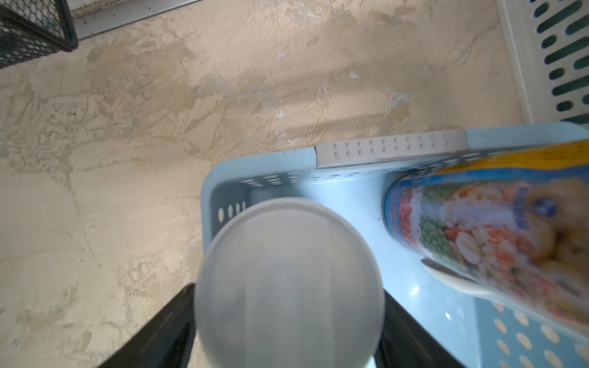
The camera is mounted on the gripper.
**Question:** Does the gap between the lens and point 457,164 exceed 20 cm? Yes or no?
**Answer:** No

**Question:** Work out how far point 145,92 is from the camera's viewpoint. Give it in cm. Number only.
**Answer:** 19.9

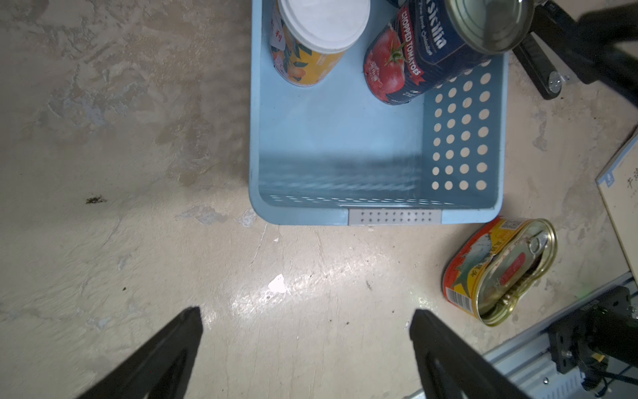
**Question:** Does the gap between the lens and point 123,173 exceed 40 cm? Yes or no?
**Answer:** No

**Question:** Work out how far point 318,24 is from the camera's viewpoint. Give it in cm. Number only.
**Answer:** 14.6

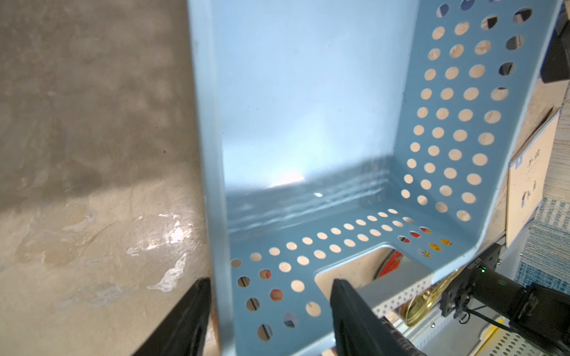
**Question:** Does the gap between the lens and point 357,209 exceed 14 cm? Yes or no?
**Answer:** Yes

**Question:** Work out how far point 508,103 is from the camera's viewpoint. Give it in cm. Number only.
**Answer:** 15.4

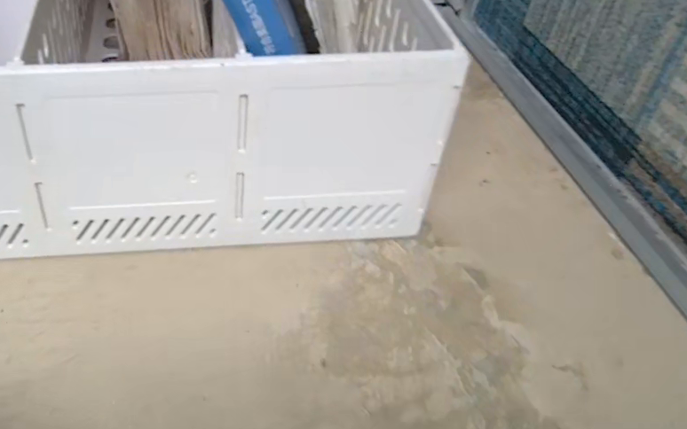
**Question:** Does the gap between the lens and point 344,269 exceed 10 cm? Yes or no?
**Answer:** Yes

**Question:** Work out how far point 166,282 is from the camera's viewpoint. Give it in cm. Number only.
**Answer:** 25.1

